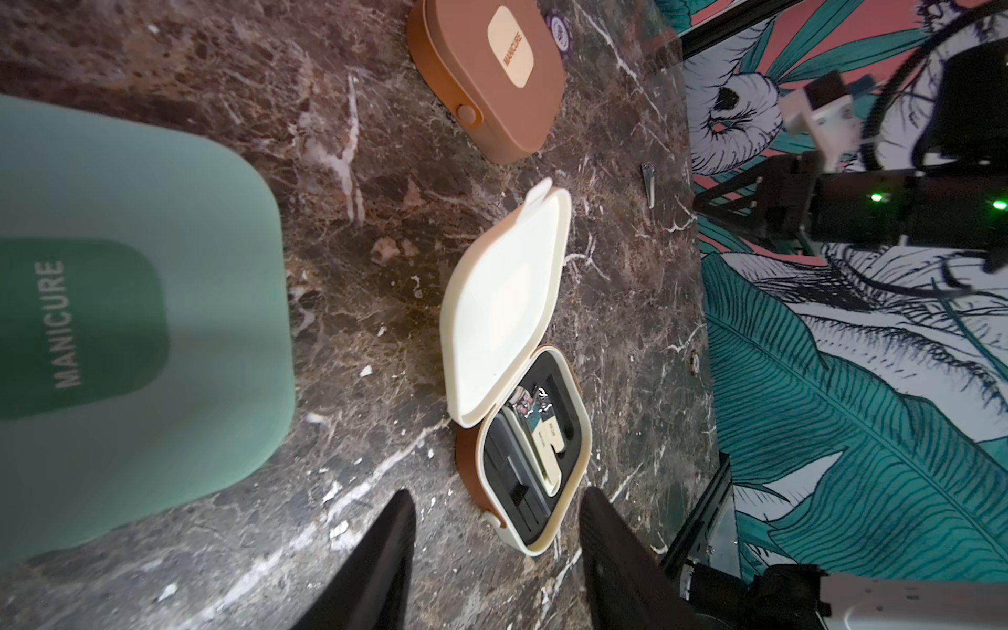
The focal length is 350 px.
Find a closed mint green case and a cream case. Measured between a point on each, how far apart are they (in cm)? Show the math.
Closed mint green case: at (137, 326), depth: about 9.9 cm
Cream case: at (581, 455), depth: about 28.3 cm
Gap across the image: about 20.1 cm
Depth gap = 28.3 - 9.9 = 18.4 cm
Straight-line distance = sqrt(gap across the image^2 + depth gap^2) = sqrt(20.1^2 + 18.4^2) = 27.3 cm
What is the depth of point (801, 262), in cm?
58.1
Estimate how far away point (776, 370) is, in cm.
61.4
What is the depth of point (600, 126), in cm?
37.8
